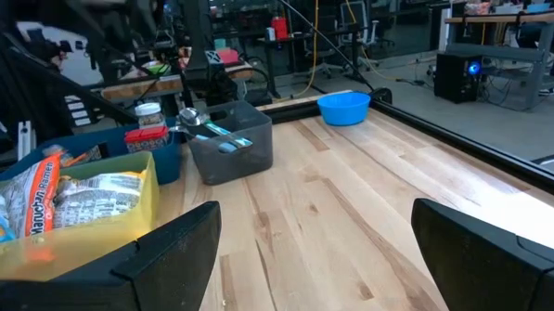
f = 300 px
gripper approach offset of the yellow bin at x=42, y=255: 156 millimetres.
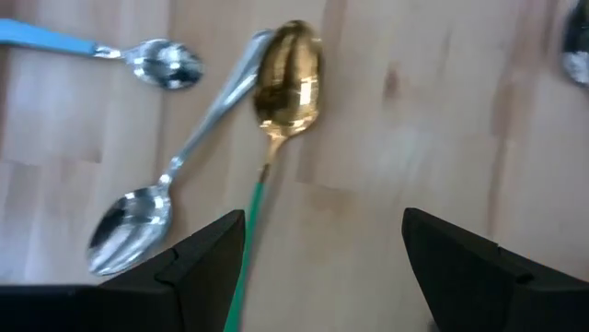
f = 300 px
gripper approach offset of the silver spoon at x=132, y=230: 61 millimetres.
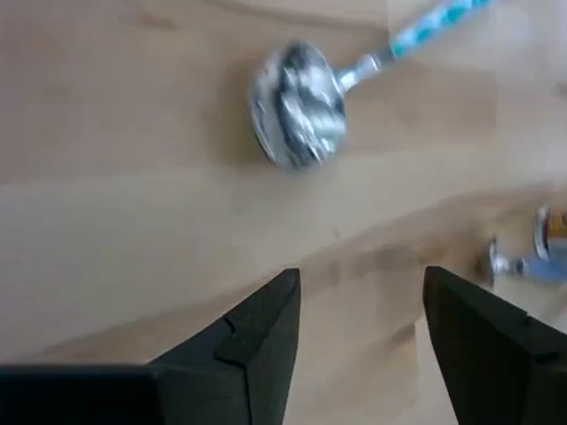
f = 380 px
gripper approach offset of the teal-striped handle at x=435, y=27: 111 millimetres.
